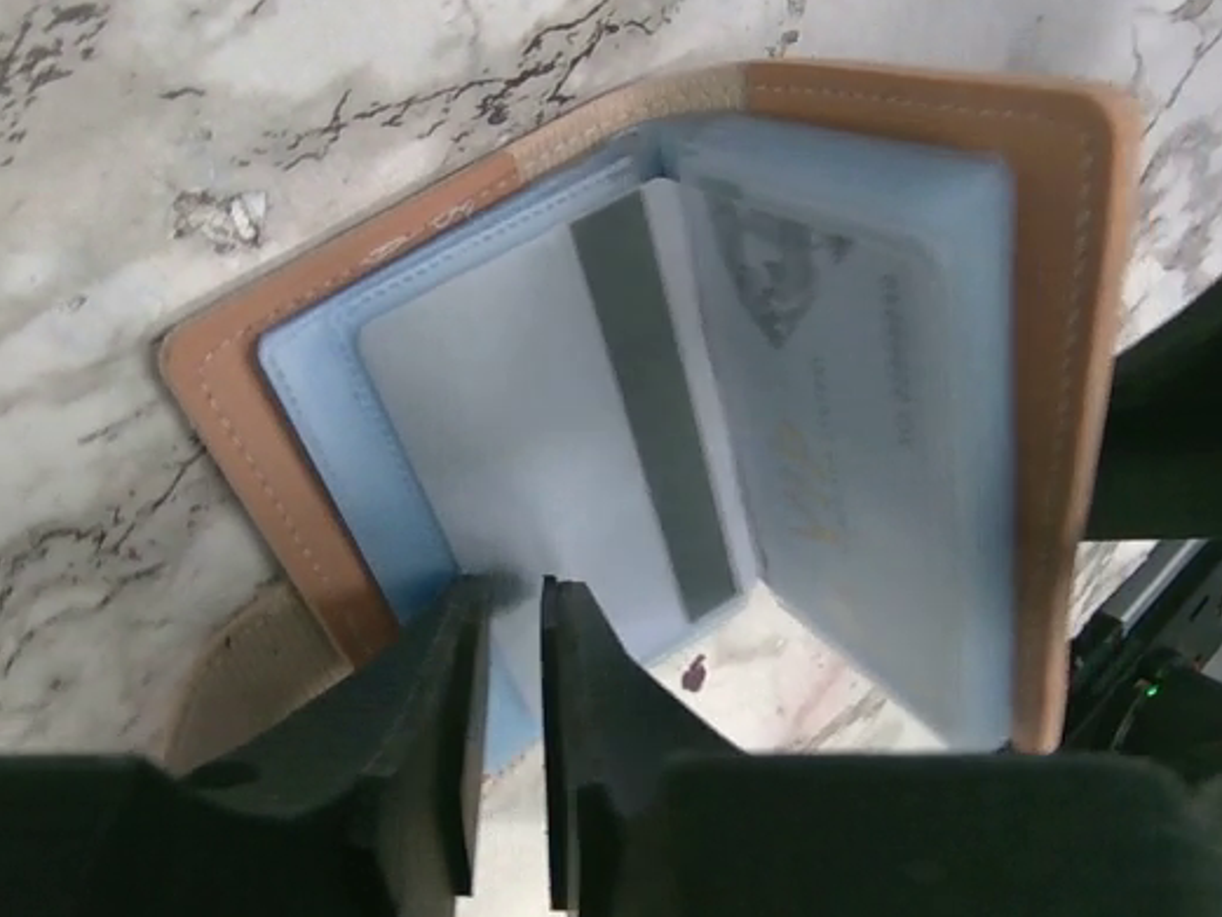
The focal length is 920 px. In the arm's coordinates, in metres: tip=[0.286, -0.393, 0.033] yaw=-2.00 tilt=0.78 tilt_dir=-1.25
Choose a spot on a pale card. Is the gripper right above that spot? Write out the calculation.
Pale card: pixel (503, 428)
Spot straight below the gripper: (498, 590)
Error right in the image ≈ 0.001 m
Error up in the image ≈ 0.028 m
Image right, in the arm's axes = (cos(yaw), sin(yaw)) = (cos(-2.00), sin(-2.00)) = (-0.416, -0.909)
Image up, in the arm's axes = (-sin(yaw), cos(yaw)) = (0.909, -0.416)
Move = error right × image right + error up × image up = 0.001 × (-0.416, -0.909) + 0.028 × (0.909, -0.416) = (0.025, -0.013) m
New position = tip + move = (0.286, -0.393) + (0.025, -0.013) = (0.311, -0.406) m
Length of the move = √(0.025² + (-0.013)²) = 0.028 m
Lined up (within 0.02 m)? 0.028 ≥ 0.02, so no
